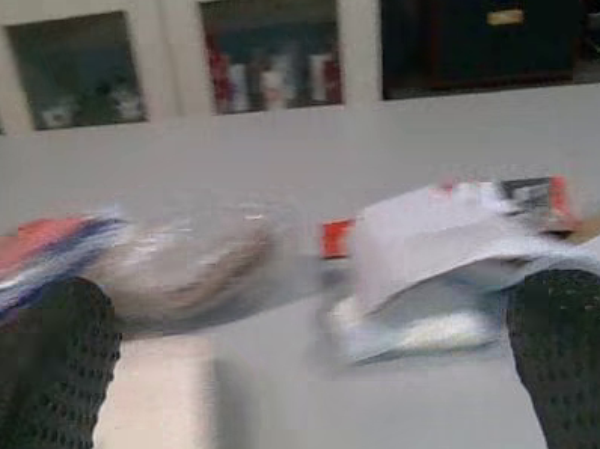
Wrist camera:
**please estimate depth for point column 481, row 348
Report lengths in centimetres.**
30.3 cm, roughly.

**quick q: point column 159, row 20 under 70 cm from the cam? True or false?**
False.

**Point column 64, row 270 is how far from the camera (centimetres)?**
31.7 cm or so.

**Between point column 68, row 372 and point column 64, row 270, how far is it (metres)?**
I'd say 0.257 m.

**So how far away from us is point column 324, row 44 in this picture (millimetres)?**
That's 1065 mm.

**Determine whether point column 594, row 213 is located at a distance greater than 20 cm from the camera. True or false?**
True.

